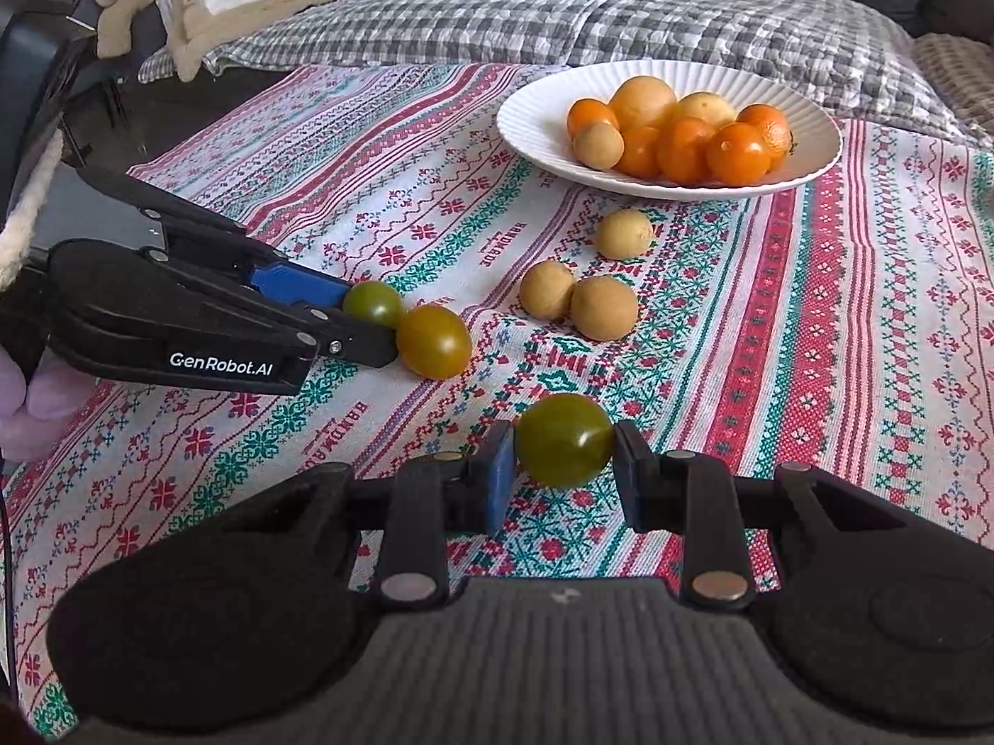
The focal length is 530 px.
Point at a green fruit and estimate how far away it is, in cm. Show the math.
Position in the image: (565, 437)
Edge pixels: (564, 393), (564, 487)
Size in pixels = 487 − 393 = 94 px
Real size ≈ 2.5 cm
Depth = focal length × real size ÷ size in pixels = 530 × 2.5 ÷ 94 = 14.1 cm
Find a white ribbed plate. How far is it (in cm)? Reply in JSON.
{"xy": [529, 121], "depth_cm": 31.7}
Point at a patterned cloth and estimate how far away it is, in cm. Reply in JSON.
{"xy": [852, 322], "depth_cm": 21.4}
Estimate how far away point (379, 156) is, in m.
0.35
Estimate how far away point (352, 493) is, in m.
0.09
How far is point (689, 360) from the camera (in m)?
0.20
